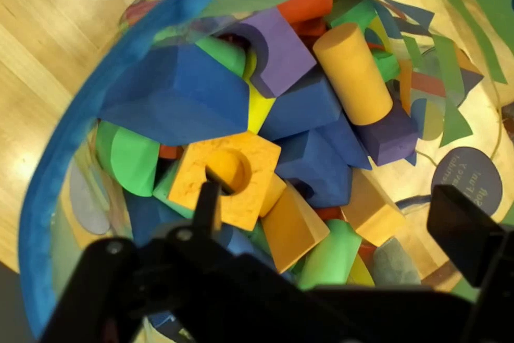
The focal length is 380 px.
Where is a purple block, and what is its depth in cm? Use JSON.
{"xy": [389, 137], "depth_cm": 33.1}
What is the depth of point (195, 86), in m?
0.223
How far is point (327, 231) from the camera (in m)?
0.329
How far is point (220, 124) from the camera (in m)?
0.254
